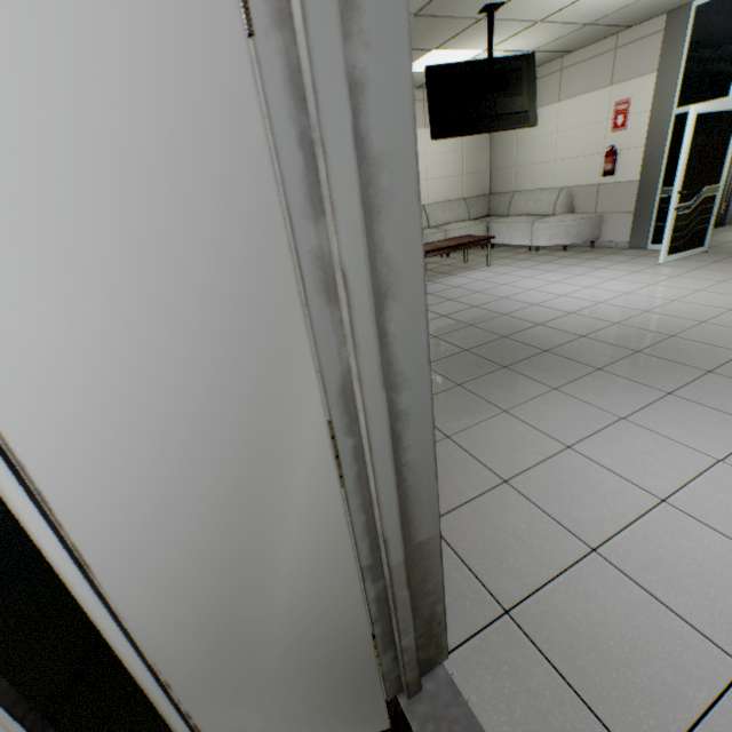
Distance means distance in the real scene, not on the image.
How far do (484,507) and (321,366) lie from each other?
60.3 inches

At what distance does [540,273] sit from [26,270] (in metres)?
6.41

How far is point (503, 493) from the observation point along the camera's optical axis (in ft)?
6.31

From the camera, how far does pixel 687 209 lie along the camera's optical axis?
528cm

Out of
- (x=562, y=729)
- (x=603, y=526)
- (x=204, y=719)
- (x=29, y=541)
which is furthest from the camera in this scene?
(x=603, y=526)

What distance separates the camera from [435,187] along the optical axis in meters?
8.37

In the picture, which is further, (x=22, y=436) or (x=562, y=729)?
(x=562, y=729)

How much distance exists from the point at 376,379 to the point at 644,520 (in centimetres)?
172

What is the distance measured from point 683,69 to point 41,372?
27.0 ft

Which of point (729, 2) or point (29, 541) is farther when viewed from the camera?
point (729, 2)

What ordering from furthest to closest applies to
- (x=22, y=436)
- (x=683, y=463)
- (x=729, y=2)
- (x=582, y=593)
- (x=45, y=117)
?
(x=729, y=2)
(x=683, y=463)
(x=582, y=593)
(x=22, y=436)
(x=45, y=117)

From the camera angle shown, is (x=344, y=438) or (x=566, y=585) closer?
(x=344, y=438)

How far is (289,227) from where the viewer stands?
583 mm

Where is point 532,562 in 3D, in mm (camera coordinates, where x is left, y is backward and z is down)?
(-712, -1565, 839)

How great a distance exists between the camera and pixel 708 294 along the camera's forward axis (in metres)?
4.10

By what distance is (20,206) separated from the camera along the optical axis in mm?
449

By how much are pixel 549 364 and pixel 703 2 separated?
6.03 m

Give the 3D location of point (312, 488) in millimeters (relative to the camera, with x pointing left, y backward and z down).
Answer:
(103, -710, 239)

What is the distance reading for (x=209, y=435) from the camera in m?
0.62

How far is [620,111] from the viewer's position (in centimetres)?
615

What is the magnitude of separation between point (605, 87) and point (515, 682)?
8476 mm

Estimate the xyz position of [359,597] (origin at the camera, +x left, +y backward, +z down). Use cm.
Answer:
(1, -86, 55)

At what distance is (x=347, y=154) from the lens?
1.82 feet
